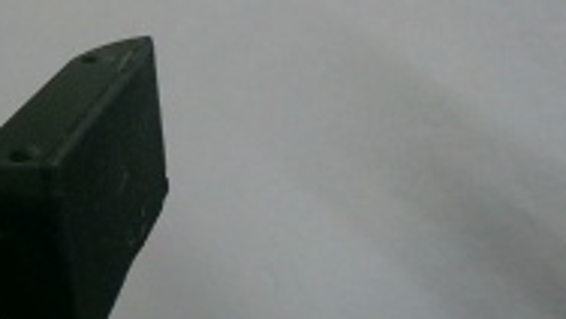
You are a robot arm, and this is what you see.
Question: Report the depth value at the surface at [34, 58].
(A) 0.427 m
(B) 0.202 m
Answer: (B)

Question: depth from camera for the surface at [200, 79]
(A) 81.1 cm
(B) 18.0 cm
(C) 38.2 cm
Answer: (B)

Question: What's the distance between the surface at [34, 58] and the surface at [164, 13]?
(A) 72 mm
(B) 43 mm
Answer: (B)

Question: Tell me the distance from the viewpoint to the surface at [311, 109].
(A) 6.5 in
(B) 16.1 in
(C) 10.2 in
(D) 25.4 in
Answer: (A)

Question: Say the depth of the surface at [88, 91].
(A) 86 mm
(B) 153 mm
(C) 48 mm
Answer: (A)

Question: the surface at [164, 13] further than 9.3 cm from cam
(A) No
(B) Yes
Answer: (B)

